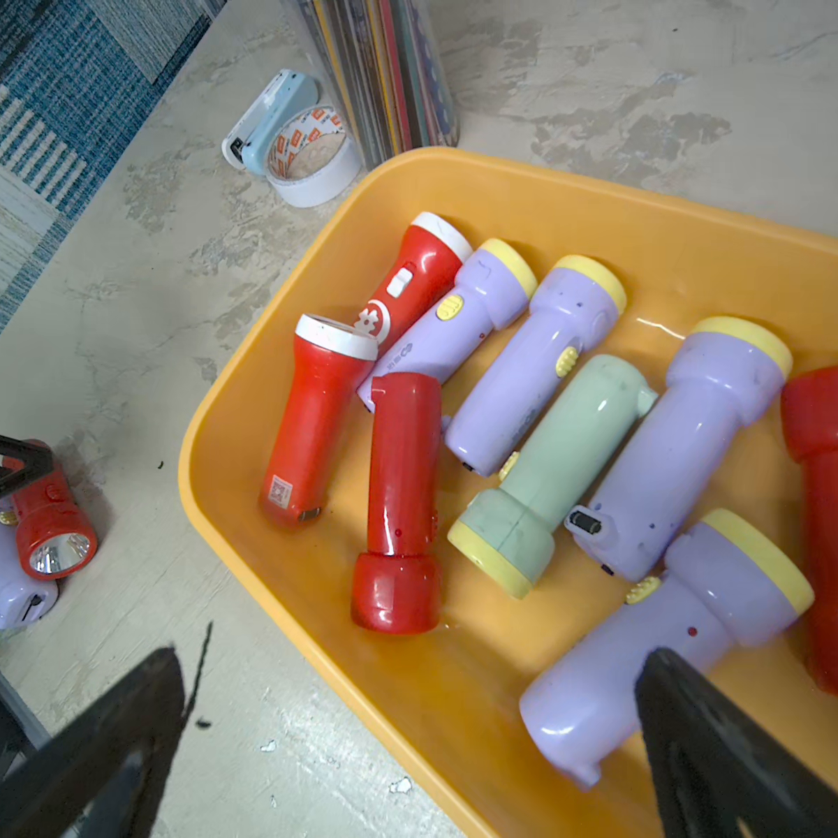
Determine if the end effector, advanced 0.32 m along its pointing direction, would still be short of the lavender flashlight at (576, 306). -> No.
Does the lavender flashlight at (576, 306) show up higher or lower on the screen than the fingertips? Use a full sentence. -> The lavender flashlight at (576, 306) is higher in the picture.
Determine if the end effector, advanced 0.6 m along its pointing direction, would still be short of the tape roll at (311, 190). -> No.
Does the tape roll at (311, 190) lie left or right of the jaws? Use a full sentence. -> To center on the tape roll at (311, 190), the arm must translate left.
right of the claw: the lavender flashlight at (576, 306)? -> Yes.
